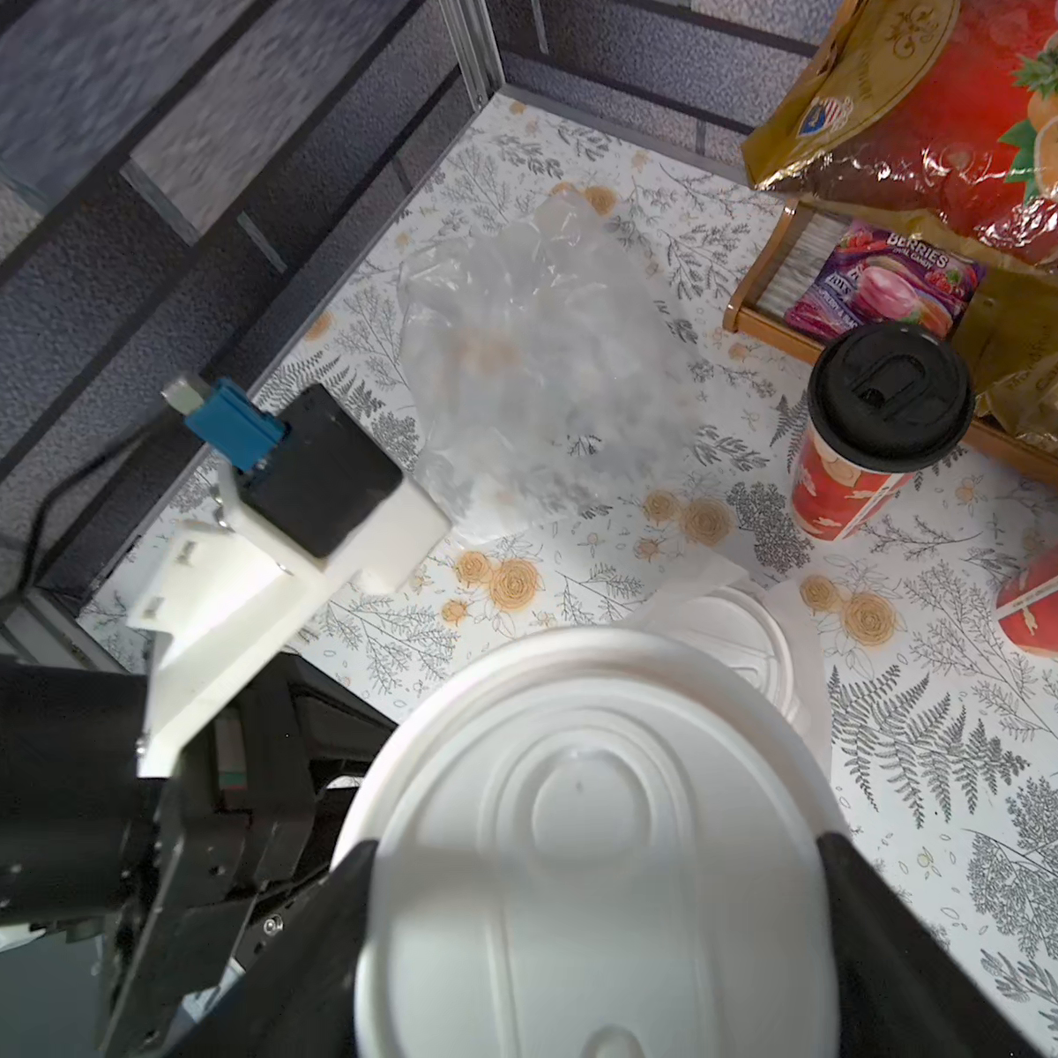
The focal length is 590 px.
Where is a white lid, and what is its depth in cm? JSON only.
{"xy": [593, 806], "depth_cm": 9.1}
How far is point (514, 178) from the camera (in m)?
0.664
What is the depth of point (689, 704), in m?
0.095
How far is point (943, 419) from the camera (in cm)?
32.0
